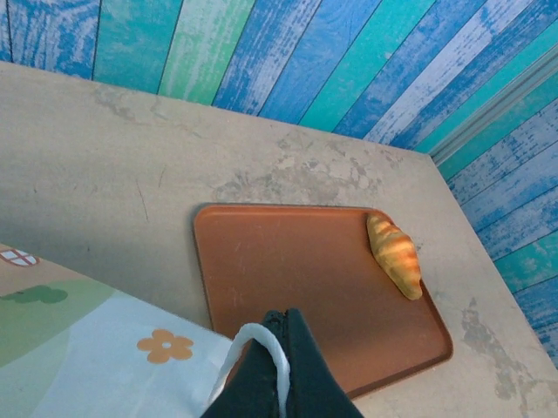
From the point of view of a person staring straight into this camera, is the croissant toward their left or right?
Left
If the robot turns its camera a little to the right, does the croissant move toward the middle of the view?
Yes
